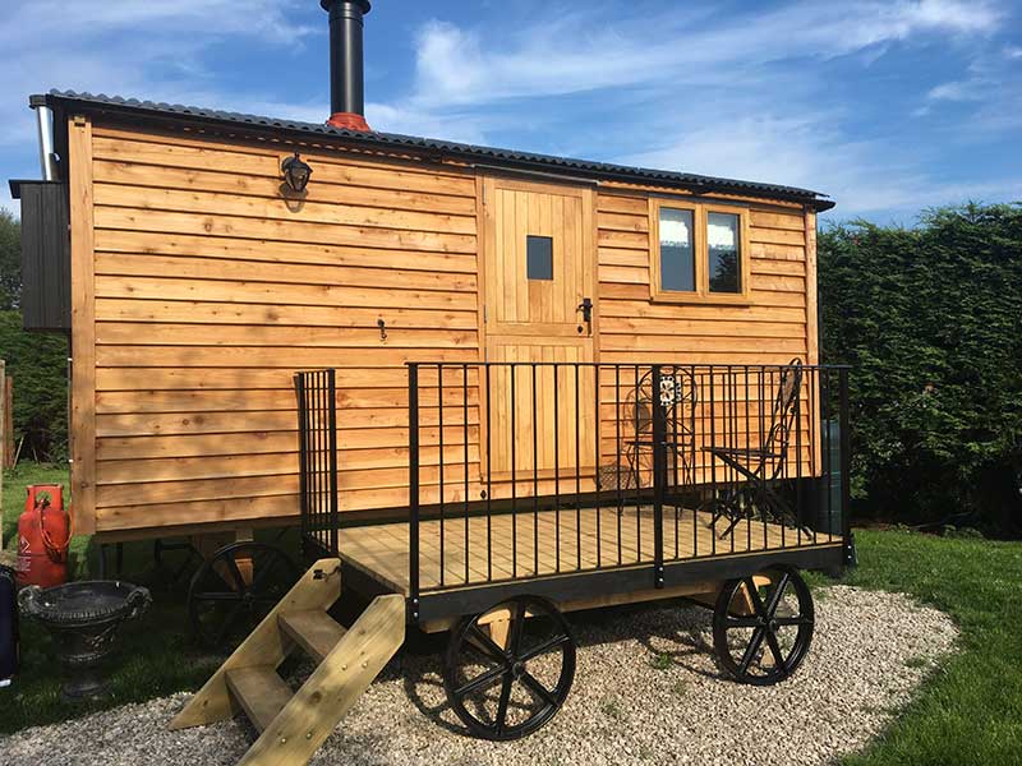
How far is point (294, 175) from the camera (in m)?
5.070
